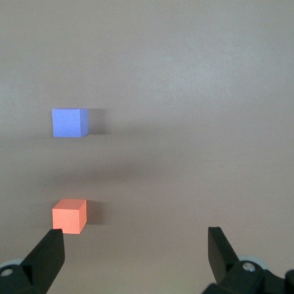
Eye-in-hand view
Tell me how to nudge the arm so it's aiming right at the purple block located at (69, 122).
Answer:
Translate 16.2 cm to the left and 6.1 cm up.
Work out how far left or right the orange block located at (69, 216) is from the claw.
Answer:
From here, 17.6 cm to the left.
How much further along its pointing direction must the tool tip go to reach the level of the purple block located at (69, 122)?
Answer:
That'd be 36.7 cm.
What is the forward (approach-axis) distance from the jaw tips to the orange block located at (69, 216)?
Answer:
Estimated 38.2 cm.
